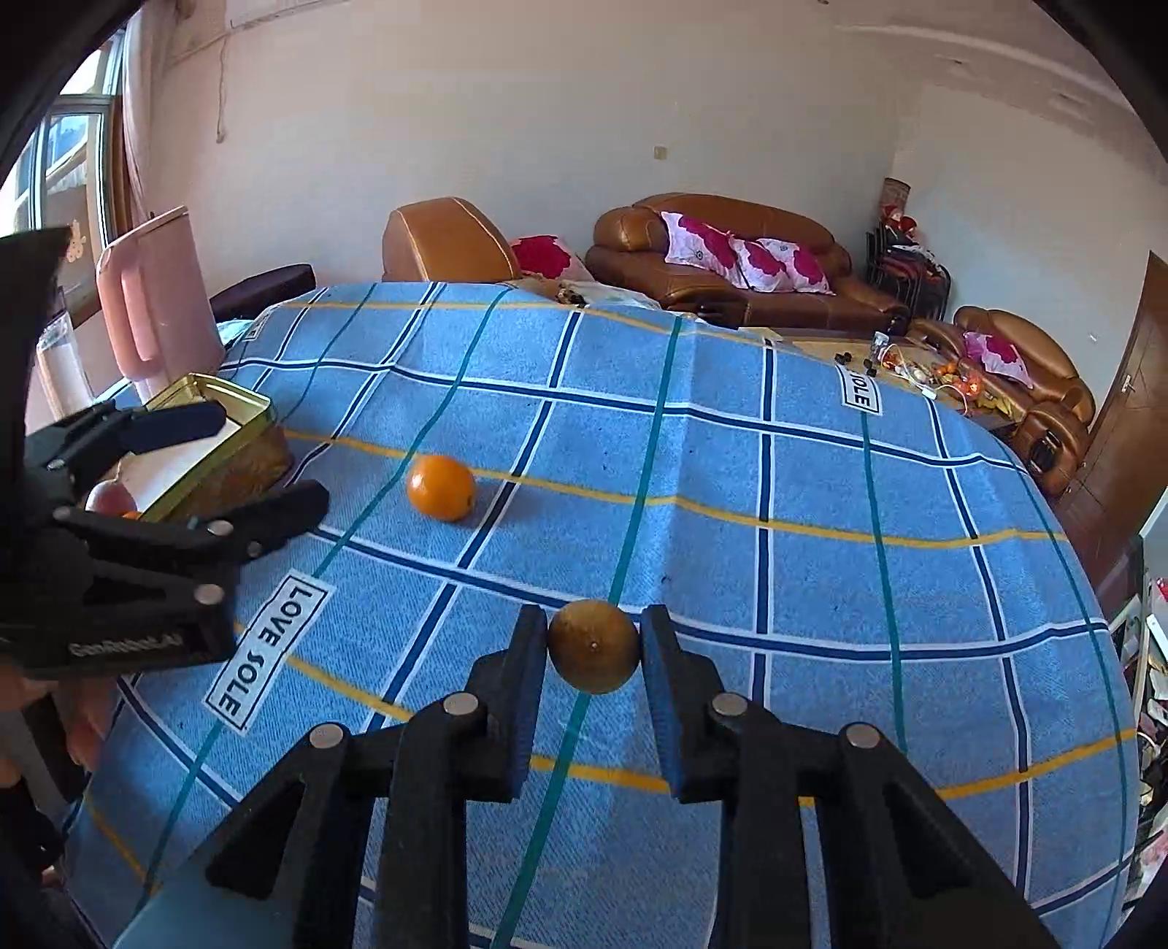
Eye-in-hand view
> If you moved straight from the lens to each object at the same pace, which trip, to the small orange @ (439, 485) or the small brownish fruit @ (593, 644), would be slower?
The small orange
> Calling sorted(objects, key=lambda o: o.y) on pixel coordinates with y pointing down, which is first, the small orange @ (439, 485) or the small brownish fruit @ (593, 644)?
The small orange
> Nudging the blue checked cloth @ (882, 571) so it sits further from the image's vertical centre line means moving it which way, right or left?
Right
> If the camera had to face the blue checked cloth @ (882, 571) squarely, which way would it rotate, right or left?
Right
